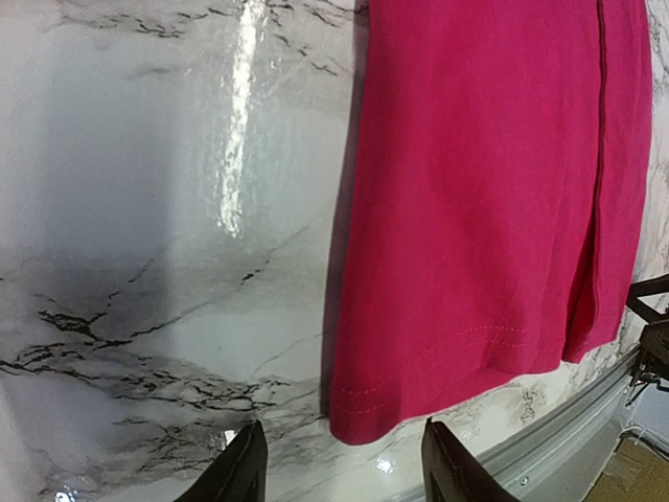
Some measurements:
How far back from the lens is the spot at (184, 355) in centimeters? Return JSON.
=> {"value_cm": 8.3}
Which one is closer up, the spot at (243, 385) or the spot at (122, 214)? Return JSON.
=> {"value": "spot at (122, 214)"}
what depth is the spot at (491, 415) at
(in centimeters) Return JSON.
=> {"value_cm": 16.4}
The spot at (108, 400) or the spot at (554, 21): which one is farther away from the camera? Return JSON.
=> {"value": "spot at (554, 21)"}
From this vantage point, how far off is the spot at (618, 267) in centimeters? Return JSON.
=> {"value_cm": 19.1}
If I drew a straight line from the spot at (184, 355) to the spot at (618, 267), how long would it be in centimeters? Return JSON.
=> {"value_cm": 25.6}
